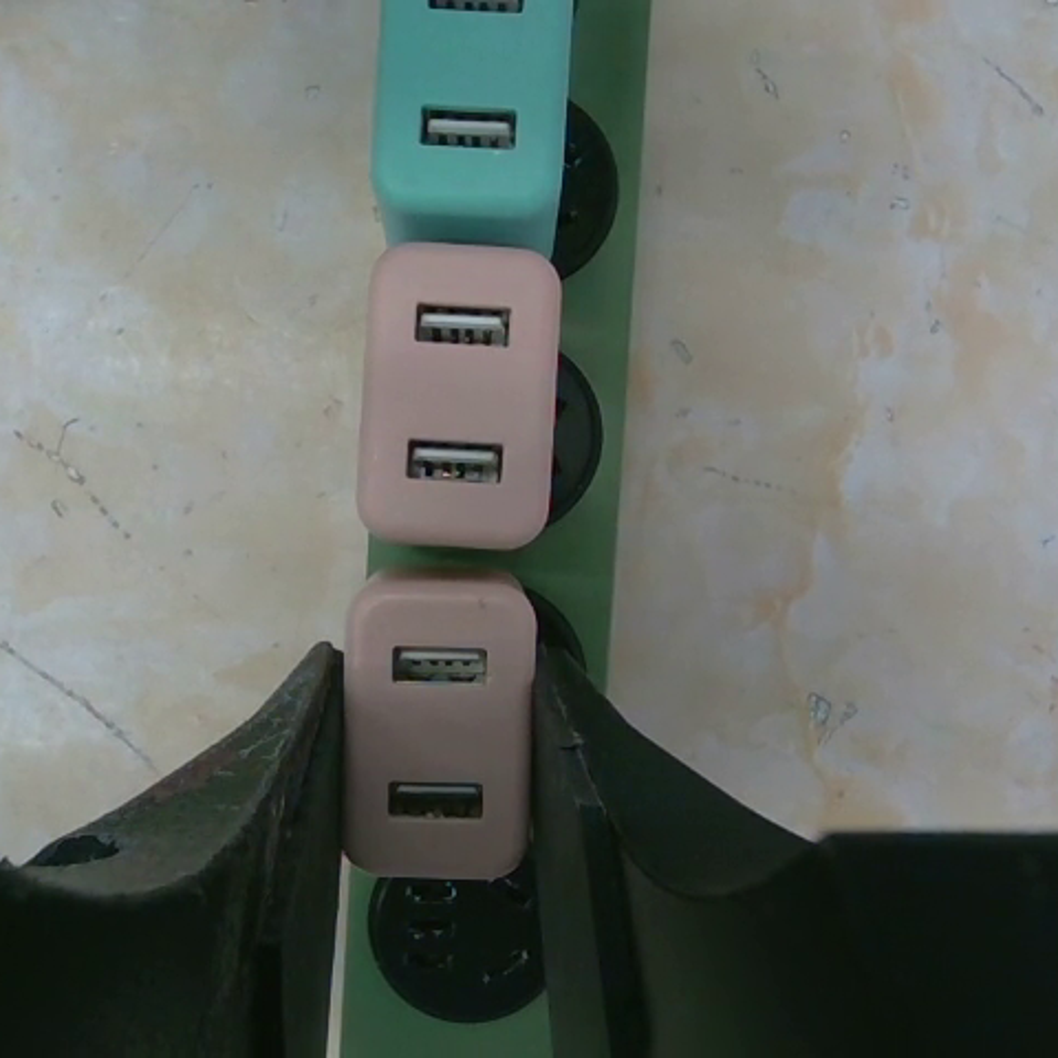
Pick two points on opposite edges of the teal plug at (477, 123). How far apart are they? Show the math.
Actual size ≈ 2.5 cm
Edge pixels: (376, 116), (565, 129)
Apparent size = √((565 - 376)² + (129 - 116)²) = 189 px
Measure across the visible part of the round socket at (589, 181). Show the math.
Actual size ≈ 2.6 cm
Edge pixels: (580, 267), (596, 125)
Apparent size = √((596 - 580)² + (267 - 125)²) = 143 px
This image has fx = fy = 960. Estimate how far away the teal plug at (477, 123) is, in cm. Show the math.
Depth = focal length · actual size / apparent size = 960 · 2.5 / 189 = 12.7 cm
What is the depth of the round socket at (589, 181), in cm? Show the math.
Depth = focal length · actual size / apparent size = 960 · 2.6 / 143 = 17.5 cm
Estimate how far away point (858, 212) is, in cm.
20.9
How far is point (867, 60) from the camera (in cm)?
20.8
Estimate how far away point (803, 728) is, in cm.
21.5
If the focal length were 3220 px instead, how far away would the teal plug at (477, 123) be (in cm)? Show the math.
Depth = focal length · actual size / apparent size = 3220 · 2.5 / 189 = 42.6 cm
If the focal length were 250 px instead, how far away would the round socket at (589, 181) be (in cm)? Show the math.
Depth = focal length · actual size / apparent size = 250 · 2.6 / 143 = 4.5 cm
